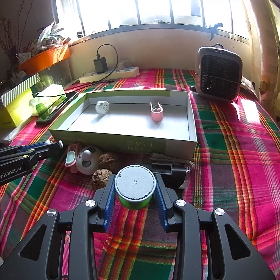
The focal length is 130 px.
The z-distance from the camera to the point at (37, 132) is 26.7 cm.
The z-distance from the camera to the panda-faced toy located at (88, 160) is 16.5 cm.
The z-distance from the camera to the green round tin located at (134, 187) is 10.0 cm.
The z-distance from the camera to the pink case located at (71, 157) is 16.6 cm.
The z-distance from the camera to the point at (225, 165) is 15.8 cm.
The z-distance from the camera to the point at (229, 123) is 22.1 cm.
